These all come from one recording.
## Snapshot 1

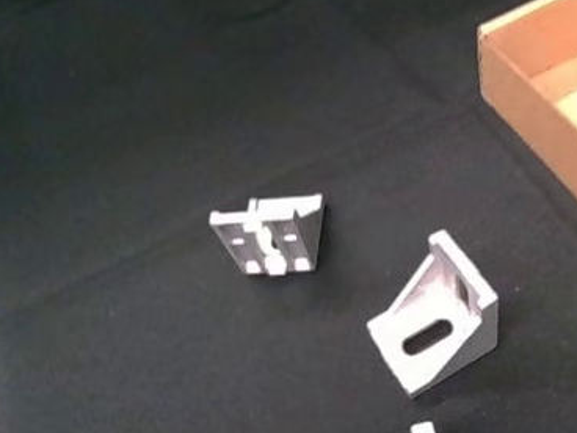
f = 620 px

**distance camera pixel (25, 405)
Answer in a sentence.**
The picture puts pixel (25, 405) at a depth of 27.7 centimetres.

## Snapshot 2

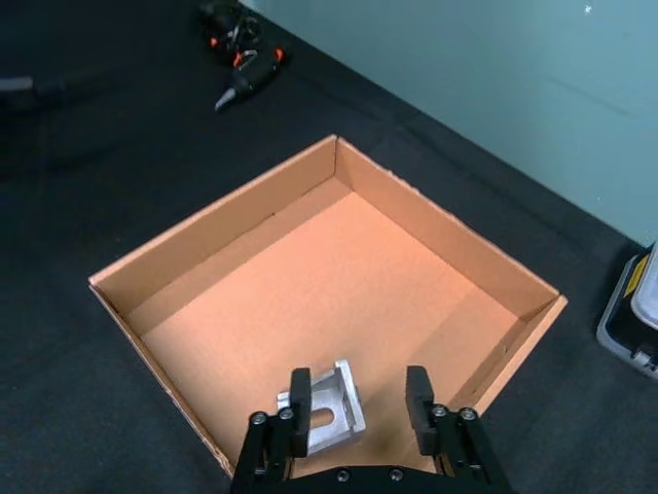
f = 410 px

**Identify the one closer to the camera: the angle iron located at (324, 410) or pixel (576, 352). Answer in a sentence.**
Looking at the angle iron located at (324, 410) and pixel (576, 352), the camera sits closer to the angle iron located at (324, 410).

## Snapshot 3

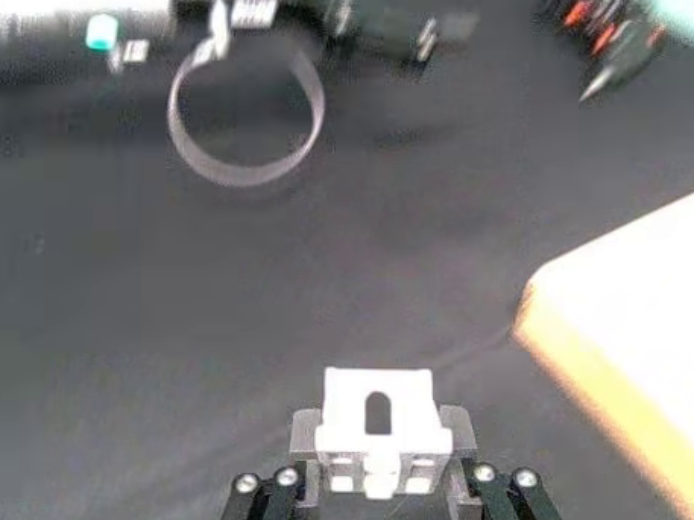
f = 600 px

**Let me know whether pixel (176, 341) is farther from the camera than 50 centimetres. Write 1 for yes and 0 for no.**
0

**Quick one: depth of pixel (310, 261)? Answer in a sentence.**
The distance between the lens and pixel (310, 261) is 31.9 centimetres.

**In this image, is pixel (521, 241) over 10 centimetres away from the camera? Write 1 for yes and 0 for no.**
1

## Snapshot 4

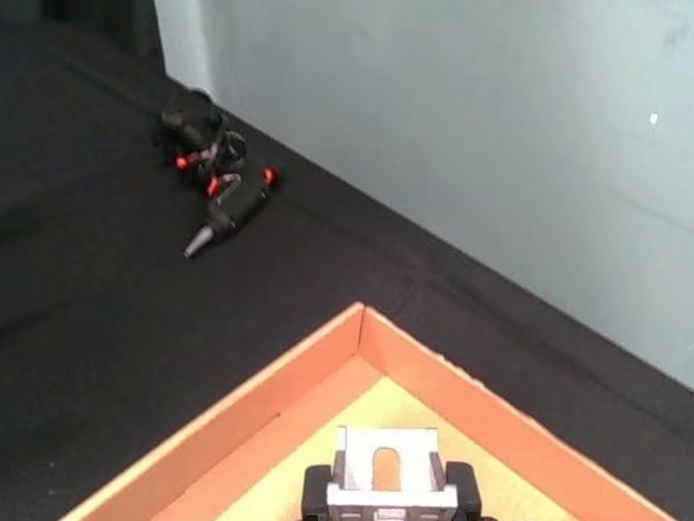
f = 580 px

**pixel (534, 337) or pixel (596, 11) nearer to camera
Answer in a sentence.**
In the comparison between pixel (534, 337) and pixel (596, 11), the closer to the camera is pixel (534, 337).

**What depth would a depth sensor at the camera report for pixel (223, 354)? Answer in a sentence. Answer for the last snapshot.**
Along the camera's viewing axis, pixel (223, 354) is 34.3 centimetres out.

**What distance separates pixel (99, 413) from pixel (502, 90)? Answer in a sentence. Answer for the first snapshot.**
The segment joining pixel (99, 413) and pixel (502, 90) has a length of 23.0 centimetres.

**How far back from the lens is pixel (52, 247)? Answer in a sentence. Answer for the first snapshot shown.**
As far as I can tell, pixel (52, 247) is 32.9 centimetres from the camera.

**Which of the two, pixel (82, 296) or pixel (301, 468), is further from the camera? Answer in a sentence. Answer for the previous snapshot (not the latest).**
Comparing pixel (301, 468) and pixel (82, 296), the more distant object is pixel (82, 296).

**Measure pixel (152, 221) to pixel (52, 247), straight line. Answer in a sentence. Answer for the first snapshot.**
A straight line from pixel (152, 221) to pixel (52, 247) would be 5.4 centimetres long.

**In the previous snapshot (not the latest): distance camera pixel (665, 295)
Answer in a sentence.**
The camera's distance to pixel (665, 295) comes out to 30.4 centimetres.

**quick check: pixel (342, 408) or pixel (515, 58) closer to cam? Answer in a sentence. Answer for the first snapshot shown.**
Pixel (342, 408) and pixel (515, 58) differ in depth, and the closer of them is pixel (342, 408).

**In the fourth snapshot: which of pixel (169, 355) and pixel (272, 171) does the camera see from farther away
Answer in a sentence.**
Between pixel (169, 355) and pixel (272, 171), the one lying at greater depth is pixel (272, 171).

